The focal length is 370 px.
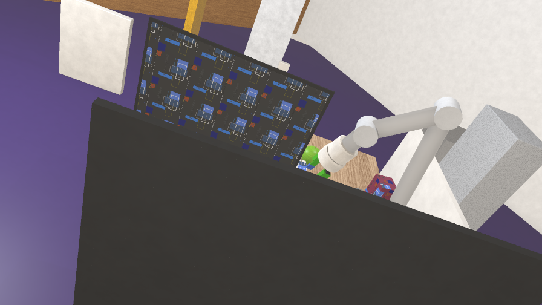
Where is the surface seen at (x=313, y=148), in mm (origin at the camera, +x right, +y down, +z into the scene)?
(173, -16, 1497)

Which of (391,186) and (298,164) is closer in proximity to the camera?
(391,186)

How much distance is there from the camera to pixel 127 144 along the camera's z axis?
2.047ft

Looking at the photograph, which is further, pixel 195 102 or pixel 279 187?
pixel 195 102

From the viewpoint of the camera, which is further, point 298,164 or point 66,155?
point 66,155

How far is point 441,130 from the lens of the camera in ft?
3.106

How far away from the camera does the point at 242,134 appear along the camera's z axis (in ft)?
3.604

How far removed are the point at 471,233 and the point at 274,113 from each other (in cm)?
57.5

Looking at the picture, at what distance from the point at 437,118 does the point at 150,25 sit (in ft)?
2.522

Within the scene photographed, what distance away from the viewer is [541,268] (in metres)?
0.702

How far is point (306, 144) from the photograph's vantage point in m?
1.089

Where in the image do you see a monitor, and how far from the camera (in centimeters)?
[227, 94], 103.4 centimeters

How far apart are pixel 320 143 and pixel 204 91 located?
0.798m

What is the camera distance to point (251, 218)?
27.37 inches

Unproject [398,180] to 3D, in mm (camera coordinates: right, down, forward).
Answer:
(568, 125, 1648)

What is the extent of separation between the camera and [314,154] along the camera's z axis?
58.39 inches

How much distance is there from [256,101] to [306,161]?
530 millimetres

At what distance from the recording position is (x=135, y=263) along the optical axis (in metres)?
0.801
